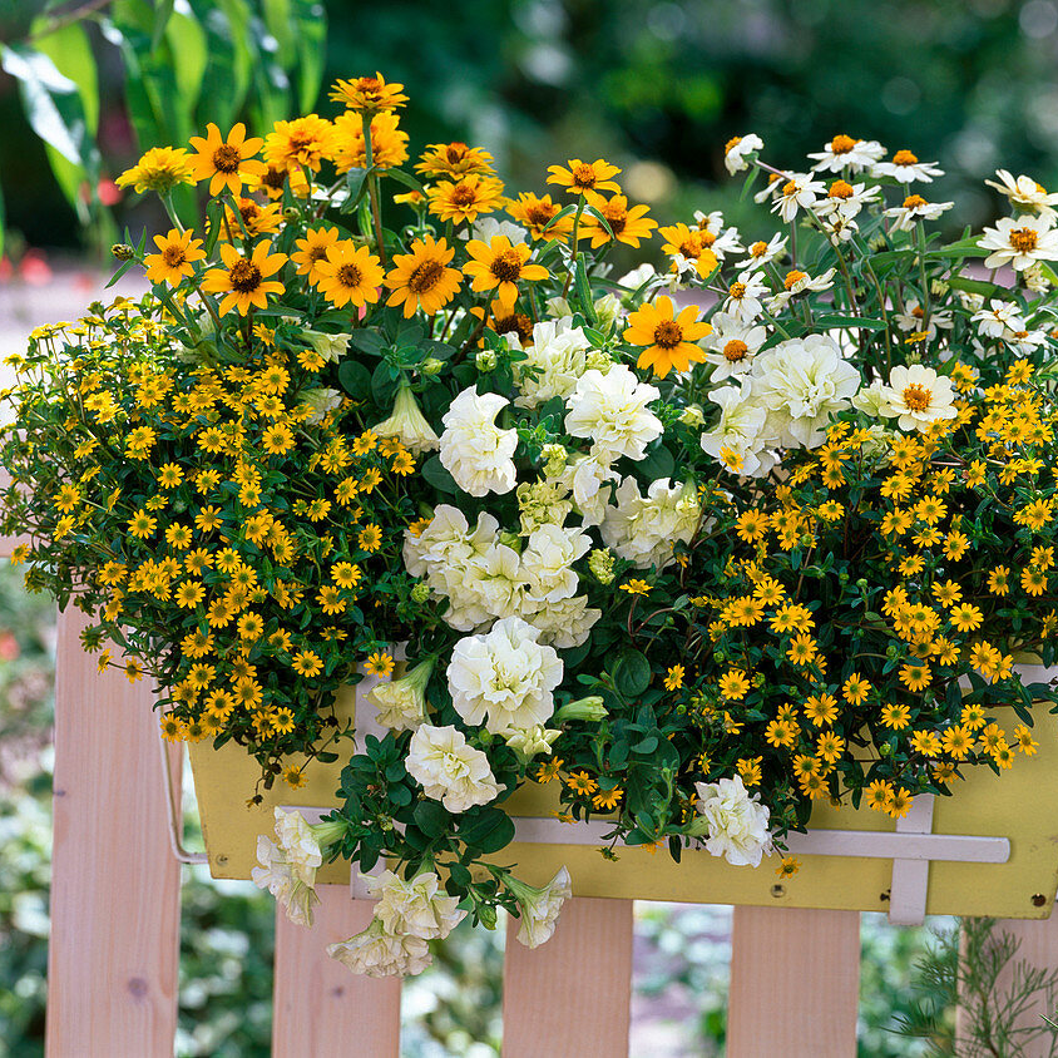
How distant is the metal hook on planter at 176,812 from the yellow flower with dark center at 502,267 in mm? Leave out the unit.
433
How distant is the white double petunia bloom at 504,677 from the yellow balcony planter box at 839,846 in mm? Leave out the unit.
241
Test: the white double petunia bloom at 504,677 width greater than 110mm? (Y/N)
N
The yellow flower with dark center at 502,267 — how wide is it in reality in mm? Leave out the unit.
42
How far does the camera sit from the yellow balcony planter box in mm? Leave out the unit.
1085
